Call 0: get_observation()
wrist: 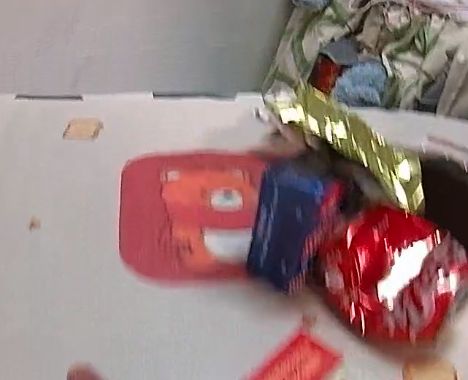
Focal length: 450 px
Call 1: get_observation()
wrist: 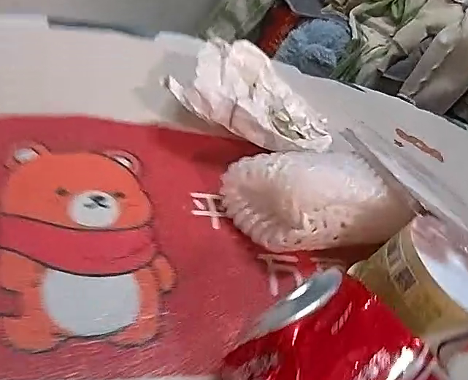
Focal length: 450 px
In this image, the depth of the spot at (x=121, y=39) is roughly 394 millimeters.
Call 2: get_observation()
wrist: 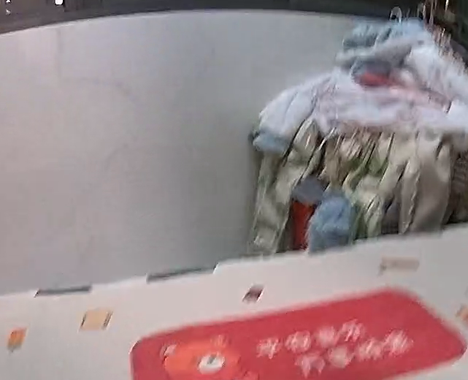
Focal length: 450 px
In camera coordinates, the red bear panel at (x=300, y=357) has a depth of 465 millimeters.
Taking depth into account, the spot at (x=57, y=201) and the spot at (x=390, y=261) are 901 millimeters apart.
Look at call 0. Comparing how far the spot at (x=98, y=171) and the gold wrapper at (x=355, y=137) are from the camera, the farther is the spot at (x=98, y=171).
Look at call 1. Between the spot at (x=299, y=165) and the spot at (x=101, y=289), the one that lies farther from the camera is the spot at (x=299, y=165).
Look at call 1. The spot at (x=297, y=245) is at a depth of 237 millimeters.
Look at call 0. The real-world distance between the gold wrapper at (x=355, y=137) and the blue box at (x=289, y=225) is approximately 69 millimeters.
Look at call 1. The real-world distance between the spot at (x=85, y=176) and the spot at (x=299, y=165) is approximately 120 millimeters.
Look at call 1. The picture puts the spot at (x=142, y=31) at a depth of 425 millimeters.
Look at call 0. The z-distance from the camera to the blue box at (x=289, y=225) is 272 millimeters.
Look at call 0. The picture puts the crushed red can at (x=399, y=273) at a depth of 268 millimeters.
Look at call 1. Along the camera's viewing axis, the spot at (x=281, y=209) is 234 millimeters out.
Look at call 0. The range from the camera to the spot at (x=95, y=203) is 360 millimeters.
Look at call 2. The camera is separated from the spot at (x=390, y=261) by 684 millimeters.
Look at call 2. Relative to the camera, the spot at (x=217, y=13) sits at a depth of 1306 millimeters.
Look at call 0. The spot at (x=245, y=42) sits 1263 millimeters from the camera.
